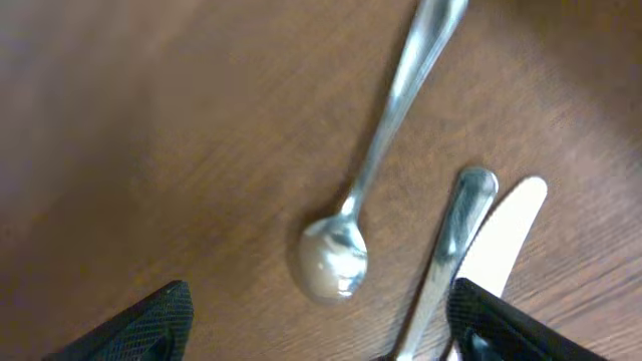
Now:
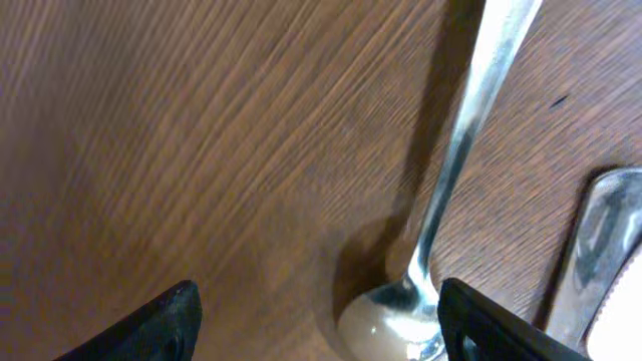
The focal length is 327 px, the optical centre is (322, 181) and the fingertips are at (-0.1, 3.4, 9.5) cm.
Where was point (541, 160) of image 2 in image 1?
[432, 158]
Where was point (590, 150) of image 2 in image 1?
[459, 156]
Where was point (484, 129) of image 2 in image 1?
[401, 132]
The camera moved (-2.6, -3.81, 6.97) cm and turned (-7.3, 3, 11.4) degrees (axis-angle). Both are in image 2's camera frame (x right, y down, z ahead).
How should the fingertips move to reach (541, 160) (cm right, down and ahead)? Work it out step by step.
Same point in image 1: (432, 158)
Lens distortion: small
Corrected for the turn = (432, 158) rotated by (7.3, -3, -11.4) degrees = (405, 97)
Shift in x = 405 - 541 = -136 px
Pixels from centre = 405 - 322 = 83 px
Depth = (focal length × move right - pixels from centre × move ahead) / shift = (327 × (-2.6) - 83 × 6.97) / (-136) = (-850.2 - 578.51) / (-136) = -1428.71 / (-136) = 10.5 cm
Right of the camera = (x - centre x) × depth / focal length = (541 - 322) × 10.5 / 327 = 7.0 cm
Down from the camera = (y - centre y) × depth / focal length = (160 - 181) × 10.5 / 327 = -0.7 cm
Offset = (right, down, depth) - fingertips = (7.0, -0.7, 10.5) - (-0.1, 3.4, 9.5) = (7.1, -4.1, 1.0) cm
Is that point where the fingertips would close? no
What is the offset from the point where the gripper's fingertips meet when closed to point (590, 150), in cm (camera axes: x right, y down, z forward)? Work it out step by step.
Same point in image 1: (459, 156)
Lens distortion: small
Corrected for the turn = (459, 156) rotated by (7.3, -3, -11.4) degrees = (431, 89)
Shift in x = 431 - 590 = -159 px
Pixels from centre = 431 - 322 = 109 px
Depth = (focal length × move right - pixels from centre × move ahead) / shift = (327 × (-2.6) - 109 × 6.97) / (-159) = (-850.2 - 759.73) / (-159) = -1609.93 / (-159) = 10.1 cm
Right of the camera = (x - centre x) × depth / focal length = (590 - 322) × 10.1 / 327 = 8.3 cm
Down from the camera = (y - centre y) × depth / focal length = (150 - 181) × 10.1 / 327 = -1.0 cm
Offset = (right, down, depth) - fingertips = (8.3, -1.0, 10.1) - (-0.1, 3.4, 9.5) = (8.4, -4.4, 0.6) cm
Is that point where the fingertips would close? no
